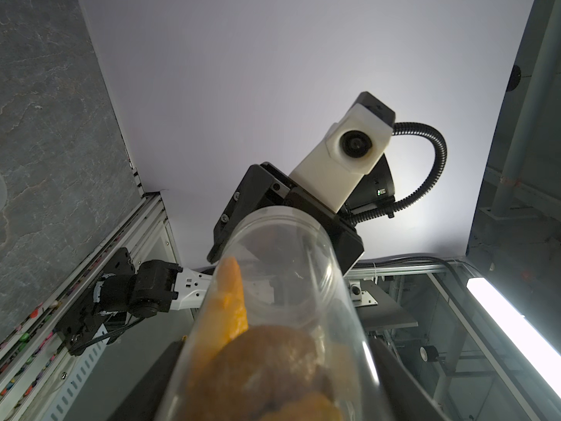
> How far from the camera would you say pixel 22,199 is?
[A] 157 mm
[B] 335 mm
B
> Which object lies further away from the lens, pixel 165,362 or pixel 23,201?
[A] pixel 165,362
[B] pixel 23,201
B
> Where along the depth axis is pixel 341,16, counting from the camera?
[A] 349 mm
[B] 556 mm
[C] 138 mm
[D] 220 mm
B
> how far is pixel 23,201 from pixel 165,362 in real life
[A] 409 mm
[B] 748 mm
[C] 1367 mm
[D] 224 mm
A
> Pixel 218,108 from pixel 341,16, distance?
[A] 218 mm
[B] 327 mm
B
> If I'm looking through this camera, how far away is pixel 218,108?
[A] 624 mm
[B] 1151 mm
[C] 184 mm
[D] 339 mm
A
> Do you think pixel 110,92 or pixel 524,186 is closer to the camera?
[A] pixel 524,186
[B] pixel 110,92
B
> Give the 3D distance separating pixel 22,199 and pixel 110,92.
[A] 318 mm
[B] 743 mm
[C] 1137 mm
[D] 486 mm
A
